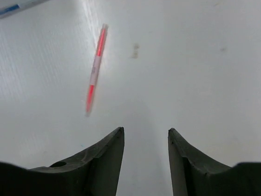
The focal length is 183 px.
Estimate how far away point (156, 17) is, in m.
0.314
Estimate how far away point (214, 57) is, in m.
0.345
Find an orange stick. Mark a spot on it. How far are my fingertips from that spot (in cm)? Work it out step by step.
Where the fingertips would meet: pixel (145, 131), depth ≈ 14.9 cm
Orange stick: pixel (95, 67), depth ≈ 30.4 cm
Ahead = object depth - fingertip depth = 30.4 - 14.9 = 15.5 cm
Right of the fingertips ≈ -8.9 cm
Down from the fingertips ≈ -8.6 cm
Distance = sqrt(ahead^2 + right^2 + down^2) = sqrt(15.5^2 + (-8.9)^2 + (-8.6)^2) = 19.8 cm
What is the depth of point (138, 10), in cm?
30.7
